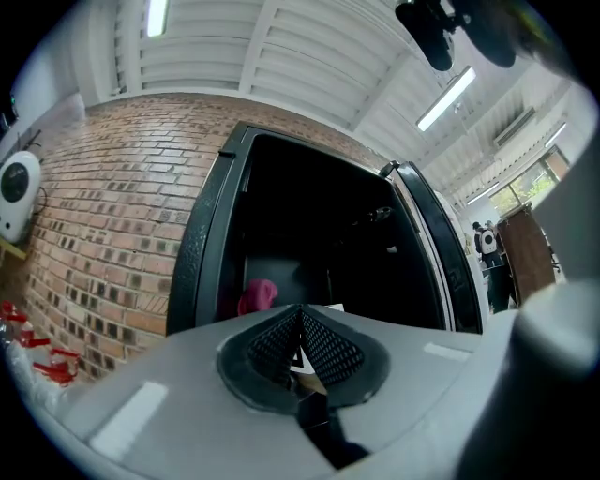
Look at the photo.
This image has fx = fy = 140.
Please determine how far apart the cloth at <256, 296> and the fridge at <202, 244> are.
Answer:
8.1 inches or so.
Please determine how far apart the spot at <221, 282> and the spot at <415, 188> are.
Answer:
14.6 inches or so.
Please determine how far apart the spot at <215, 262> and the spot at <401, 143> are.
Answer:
117.7 inches or so.
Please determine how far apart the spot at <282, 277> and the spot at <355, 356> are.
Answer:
15.2 inches or so.
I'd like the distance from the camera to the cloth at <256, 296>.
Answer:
The camera is 10.3 inches from the cloth at <256, 296>.
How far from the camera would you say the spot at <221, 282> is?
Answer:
I'd estimate 3.7 inches.
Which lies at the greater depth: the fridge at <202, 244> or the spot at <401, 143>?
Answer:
The spot at <401, 143>, by depth.
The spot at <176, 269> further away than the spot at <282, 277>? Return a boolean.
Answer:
False
